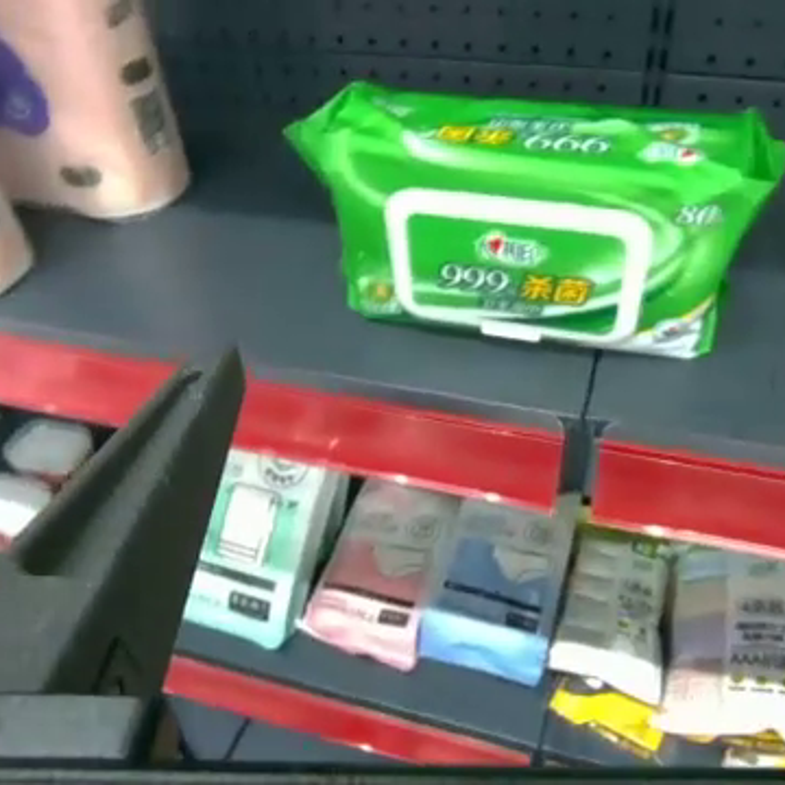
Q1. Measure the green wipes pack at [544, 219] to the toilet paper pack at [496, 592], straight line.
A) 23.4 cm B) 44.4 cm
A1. B)

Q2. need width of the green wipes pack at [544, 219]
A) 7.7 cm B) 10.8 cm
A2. B)

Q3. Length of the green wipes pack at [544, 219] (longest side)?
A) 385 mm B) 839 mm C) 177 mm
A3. C)

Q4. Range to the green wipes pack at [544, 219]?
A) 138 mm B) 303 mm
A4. B)

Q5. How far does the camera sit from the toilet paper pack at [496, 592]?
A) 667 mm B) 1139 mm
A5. A)

